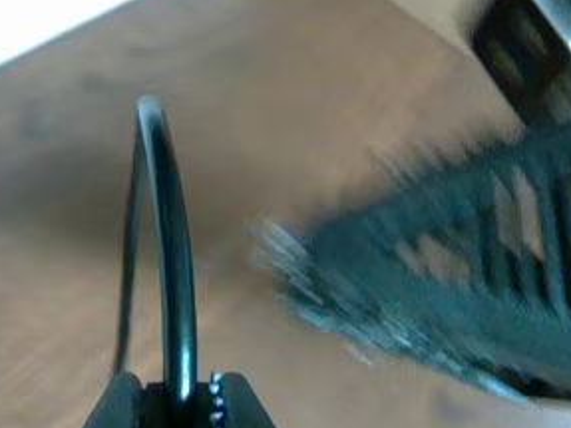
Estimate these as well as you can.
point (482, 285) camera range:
5 inches
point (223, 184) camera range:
26 inches
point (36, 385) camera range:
19 inches
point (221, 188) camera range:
26 inches
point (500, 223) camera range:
6 inches
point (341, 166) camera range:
29 inches
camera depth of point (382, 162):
30 inches
